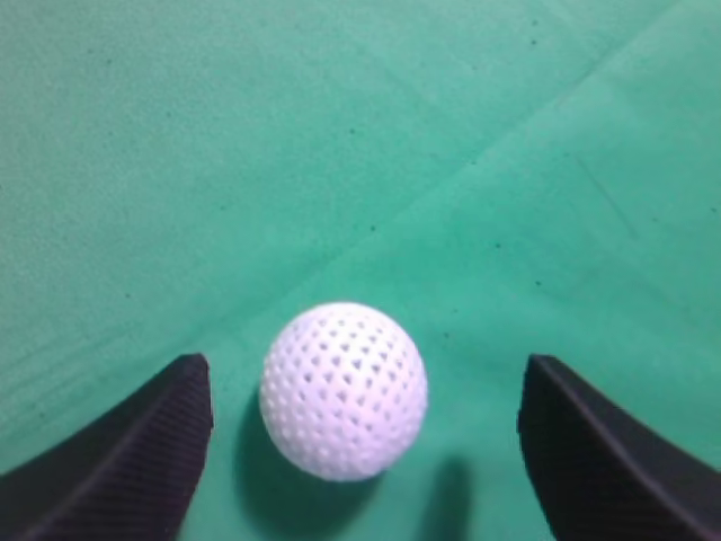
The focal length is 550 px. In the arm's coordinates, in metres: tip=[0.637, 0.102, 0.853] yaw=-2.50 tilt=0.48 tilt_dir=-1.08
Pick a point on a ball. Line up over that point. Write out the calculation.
Ball: at (344, 390)
Going straight down, the gripper lands at: (371, 396)
Error right in the image ≈ -0.007 m
Error up in the image ≈ 0.001 m
Image right, in the arm's axes = (cos(yaw), sin(yaw)) = (cos(-2.50), sin(-2.50)) = (-0.801, -0.598)
Image up, in the arm's axes = (-sin(yaw), cos(yaw)) = (0.598, -0.801)
Move = error right * image right + error up * image up = -0.007 * (-0.801, -0.598) + 0.001 * (0.598, -0.801) = (0.006, 0.003) m
Target = tip + move = (0.637, 0.102) + (0.006, 0.003) = (0.643, 0.105) m
Length of the move = sqrt(0.006^2 + 0.003^2) = 0.007 m
Lined up before moving (within 0.02 m)? 0.007 < 0.02, so yes
